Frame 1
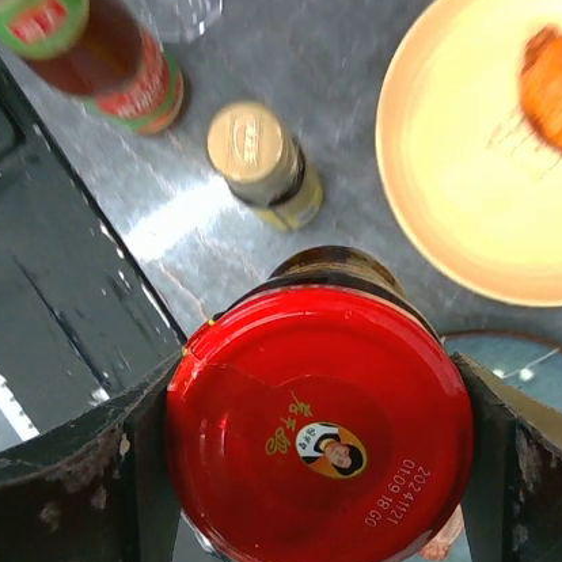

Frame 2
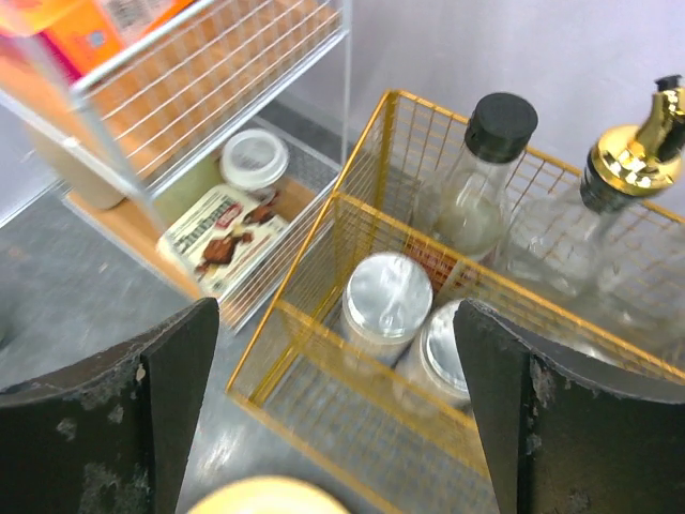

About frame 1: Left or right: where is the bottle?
Left

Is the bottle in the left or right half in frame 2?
Right

